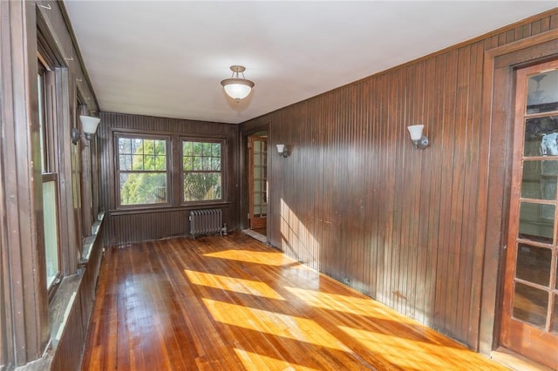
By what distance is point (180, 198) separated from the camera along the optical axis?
626 cm

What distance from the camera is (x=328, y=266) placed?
4137mm

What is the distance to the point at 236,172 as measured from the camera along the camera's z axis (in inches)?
274

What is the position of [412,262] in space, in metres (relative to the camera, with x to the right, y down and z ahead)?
(1.38, 0.80, 2.93)

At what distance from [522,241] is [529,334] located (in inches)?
28.3

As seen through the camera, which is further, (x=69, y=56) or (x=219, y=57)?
(x=219, y=57)

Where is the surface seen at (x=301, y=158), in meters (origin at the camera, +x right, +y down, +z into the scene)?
(0.37, -0.44, 4.66)

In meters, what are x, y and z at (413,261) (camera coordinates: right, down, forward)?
(1.39, 0.78, 2.92)

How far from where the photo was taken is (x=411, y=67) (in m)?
2.89

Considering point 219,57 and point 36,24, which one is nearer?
point 36,24

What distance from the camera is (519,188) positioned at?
2.22m

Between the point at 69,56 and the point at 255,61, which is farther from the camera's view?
the point at 255,61

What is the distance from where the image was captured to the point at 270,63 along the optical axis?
2955mm

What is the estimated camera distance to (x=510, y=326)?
7.50 feet

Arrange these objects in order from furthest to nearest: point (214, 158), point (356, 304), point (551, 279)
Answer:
point (214, 158) > point (356, 304) > point (551, 279)

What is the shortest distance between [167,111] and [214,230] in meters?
2.74

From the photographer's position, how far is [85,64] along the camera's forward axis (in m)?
3.03

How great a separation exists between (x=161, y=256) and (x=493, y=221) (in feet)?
15.3

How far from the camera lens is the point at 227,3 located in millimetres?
1907

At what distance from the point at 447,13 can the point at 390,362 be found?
2659 millimetres

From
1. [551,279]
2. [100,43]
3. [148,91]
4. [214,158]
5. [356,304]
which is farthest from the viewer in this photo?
[214,158]

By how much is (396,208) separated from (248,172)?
442 cm

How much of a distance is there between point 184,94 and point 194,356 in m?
3.40
